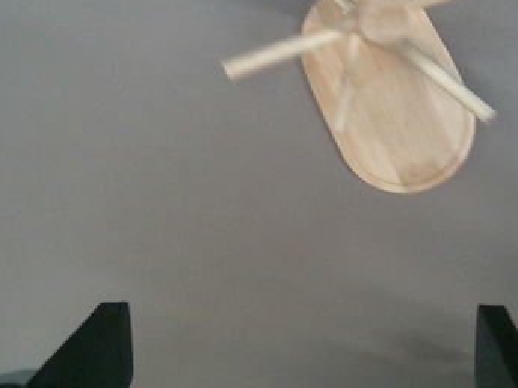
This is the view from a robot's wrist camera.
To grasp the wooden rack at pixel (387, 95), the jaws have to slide right.
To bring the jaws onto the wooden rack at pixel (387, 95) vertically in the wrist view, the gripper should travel 5 centimeters up.
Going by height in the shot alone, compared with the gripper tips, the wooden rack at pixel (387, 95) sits higher.
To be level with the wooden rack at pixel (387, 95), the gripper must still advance 42 centimeters.
